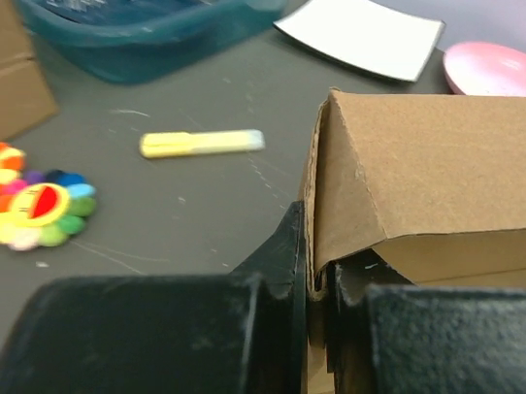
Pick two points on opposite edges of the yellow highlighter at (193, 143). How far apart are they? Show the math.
Real span ≈ 12.1 cm
Edge pixels: (140, 146), (264, 140)
Apparent span = √((264 − 140)² + (146 − 140)²) = 124 px
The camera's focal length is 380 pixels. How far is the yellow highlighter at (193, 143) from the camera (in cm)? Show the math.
Distance = focal length × real span / apparent span = 380 × 12.1 / 124 = 37.1 cm
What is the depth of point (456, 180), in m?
0.10
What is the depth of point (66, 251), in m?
0.29
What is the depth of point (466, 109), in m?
0.12
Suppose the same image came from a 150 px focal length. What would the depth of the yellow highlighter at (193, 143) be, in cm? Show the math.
Distance = focal length × real span / apparent span = 150 × 12.1 / 124 = 14.6 cm
